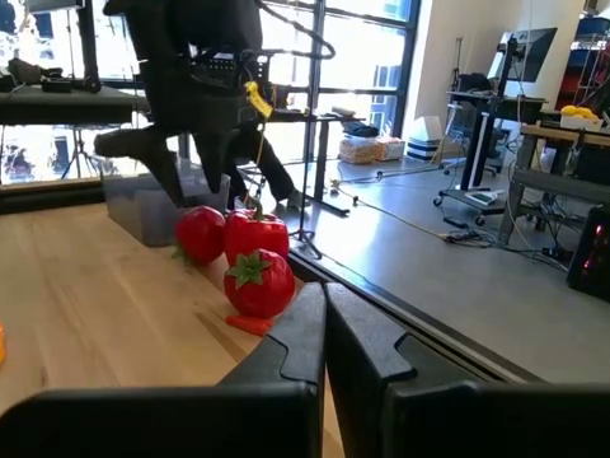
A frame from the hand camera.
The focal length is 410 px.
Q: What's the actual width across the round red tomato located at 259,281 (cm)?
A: 6.8 centimeters
